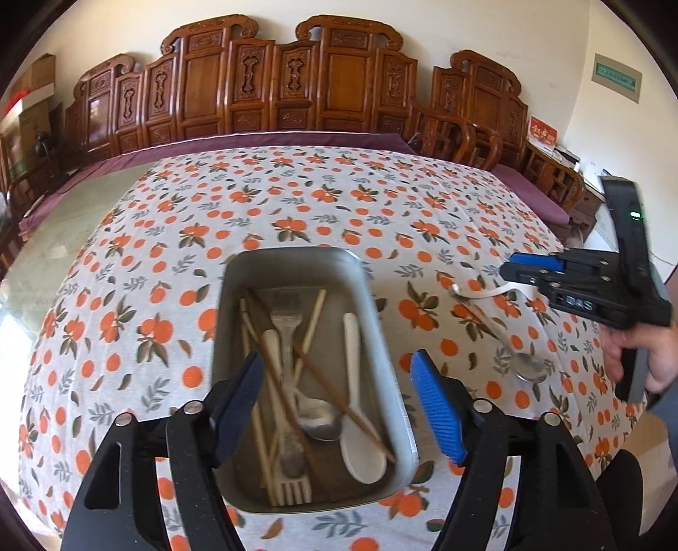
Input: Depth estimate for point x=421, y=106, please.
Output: approximately 94.9cm
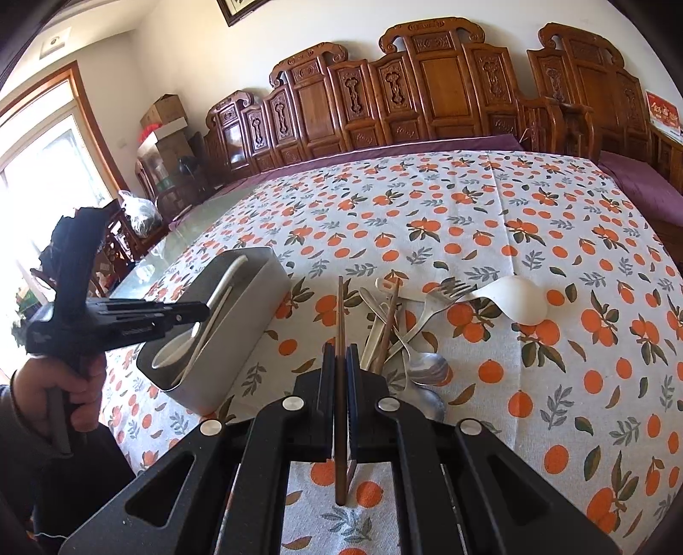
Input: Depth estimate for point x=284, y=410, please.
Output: approximately 7.4cm
